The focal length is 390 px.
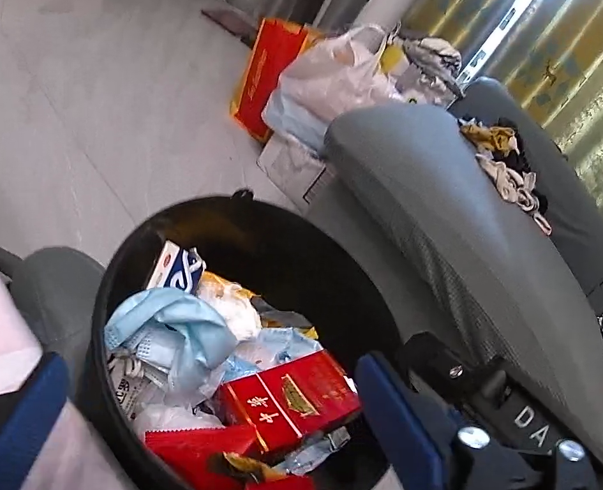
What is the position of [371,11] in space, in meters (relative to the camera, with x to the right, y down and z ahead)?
(0.345, -0.964, 1.423)

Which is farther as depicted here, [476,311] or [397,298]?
[397,298]

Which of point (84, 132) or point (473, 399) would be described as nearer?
point (473, 399)

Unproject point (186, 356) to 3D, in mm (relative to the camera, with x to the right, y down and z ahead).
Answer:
(-63, 64, 208)

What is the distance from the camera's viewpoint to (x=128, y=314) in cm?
19.8

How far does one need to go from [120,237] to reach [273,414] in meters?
0.578

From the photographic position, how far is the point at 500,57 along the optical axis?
138.8 cm

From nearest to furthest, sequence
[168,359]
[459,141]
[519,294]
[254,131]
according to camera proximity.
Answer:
[168,359]
[519,294]
[459,141]
[254,131]

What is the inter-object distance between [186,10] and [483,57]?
1.392m

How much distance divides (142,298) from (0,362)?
0.091 m

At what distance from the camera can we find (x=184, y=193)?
2.796 ft

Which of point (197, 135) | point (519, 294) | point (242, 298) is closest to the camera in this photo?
point (242, 298)

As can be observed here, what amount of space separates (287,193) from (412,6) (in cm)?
119.0

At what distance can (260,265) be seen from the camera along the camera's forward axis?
0.325 meters

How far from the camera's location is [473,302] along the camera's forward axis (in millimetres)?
586

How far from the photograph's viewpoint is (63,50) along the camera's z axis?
93.7 cm

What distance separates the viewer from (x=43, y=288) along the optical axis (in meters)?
0.324

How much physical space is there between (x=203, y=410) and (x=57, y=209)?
0.595 meters

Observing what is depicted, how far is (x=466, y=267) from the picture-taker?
58.5 cm

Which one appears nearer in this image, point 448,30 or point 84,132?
point 84,132

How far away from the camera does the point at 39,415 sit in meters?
0.075

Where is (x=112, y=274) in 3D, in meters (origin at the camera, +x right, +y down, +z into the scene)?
(-0.097, 0.015, 0.186)

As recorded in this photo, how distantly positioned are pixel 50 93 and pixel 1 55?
0.837 ft
